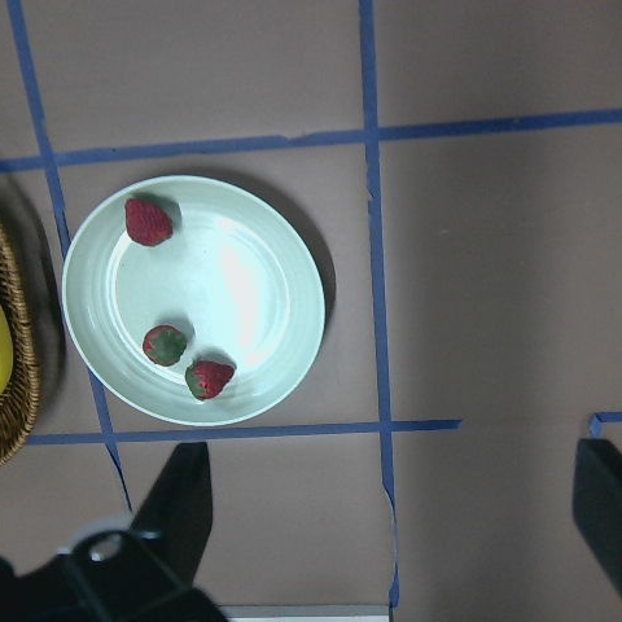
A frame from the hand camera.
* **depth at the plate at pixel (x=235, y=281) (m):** 0.463
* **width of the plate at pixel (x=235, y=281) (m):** 0.196
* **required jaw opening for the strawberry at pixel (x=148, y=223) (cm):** 3.1
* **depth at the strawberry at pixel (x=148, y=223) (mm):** 424
